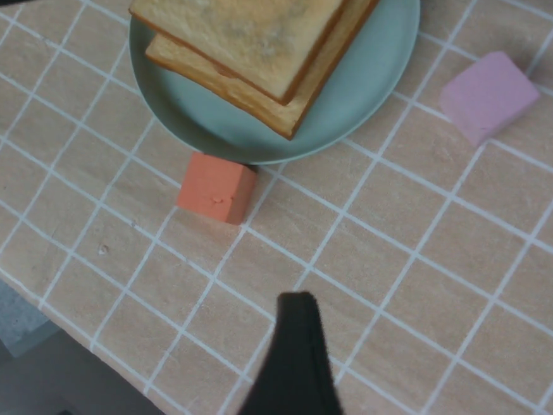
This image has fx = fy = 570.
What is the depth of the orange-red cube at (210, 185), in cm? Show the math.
Physical size ~ 4.3 cm
Edges: (185, 177), (249, 198)
Size in pixels = sqrt((249 - 185)**2 + (198 - 177)**2) = 67 px
Distance from the camera = focal length * physical size / size in pixels = 570 * 4.3 / 67 = 36.6 cm
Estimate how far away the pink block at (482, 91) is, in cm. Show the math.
Physical size ~ 3.7 cm
Edges: (465, 70), (508, 123)
Size in pixels = sqrt((508 - 465)**2 + (123 - 70)**2) = 68 px
Distance from the camera = focal length * physical size / size in pixels = 570 * 3.7 / 68 = 31.0 cm
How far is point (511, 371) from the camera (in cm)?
31.6
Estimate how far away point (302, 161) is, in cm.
36.3
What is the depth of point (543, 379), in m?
0.31
